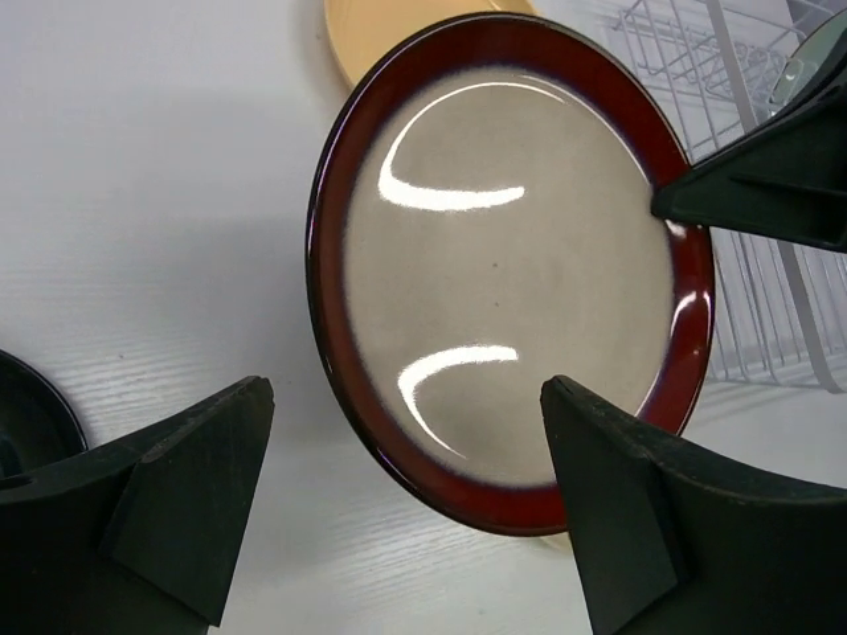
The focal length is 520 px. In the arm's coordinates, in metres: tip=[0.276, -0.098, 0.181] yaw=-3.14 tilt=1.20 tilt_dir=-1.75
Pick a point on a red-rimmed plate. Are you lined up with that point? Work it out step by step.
Red-rimmed plate: pixel (490, 257)
Spot straight below the gripper: (372, 394)
Error right in the image ≈ 0.048 m
Error up in the image ≈ 0.058 m
Image right, in the arm's axes = (cos(yaw), sin(yaw)) = (cos(-3.14), sin(-3.14)) = (-1.000, -0.002)
Image up, in the arm's axes = (-sin(yaw), cos(yaw)) = (0.002, -1.000)
Move = error right × image right + error up × image up = 0.048 × (-1.000, -0.002) + 0.058 × (0.002, -1.000) = (-0.048, -0.058) m
New position = tip + move = (0.276, -0.098) + (-0.048, -0.058) = (0.228, -0.156) m
Distance to move = √((-0.048)² + (-0.058)²) = 0.075 m
Lined up (within 0.02 m)? 0.075 ≥ 0.02, so no
